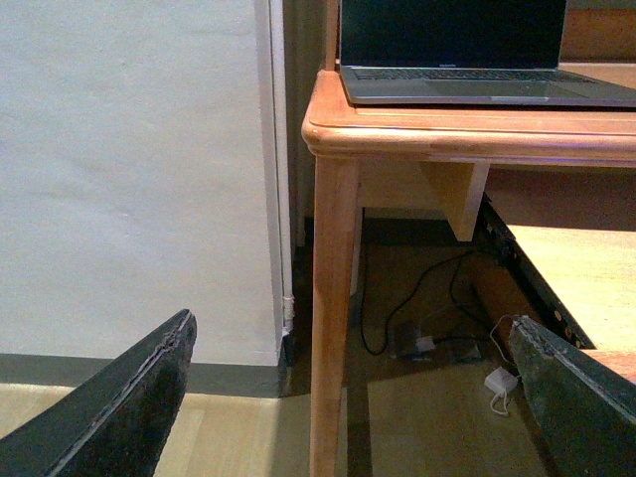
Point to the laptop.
(467, 60)
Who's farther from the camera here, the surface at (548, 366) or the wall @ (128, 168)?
The wall @ (128, 168).
